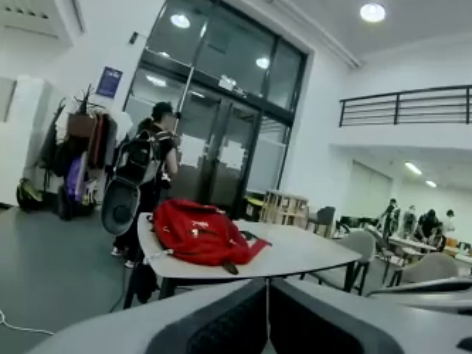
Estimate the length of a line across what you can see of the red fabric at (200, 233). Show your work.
Physical span ≈ 47.4 cm
Opposite edges: (154, 223), (263, 248)
Span in the image = √((263 − 154)² + (248 − 223)²) = 112 px
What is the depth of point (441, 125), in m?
3.18
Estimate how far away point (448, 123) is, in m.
3.07
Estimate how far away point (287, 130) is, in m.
4.77
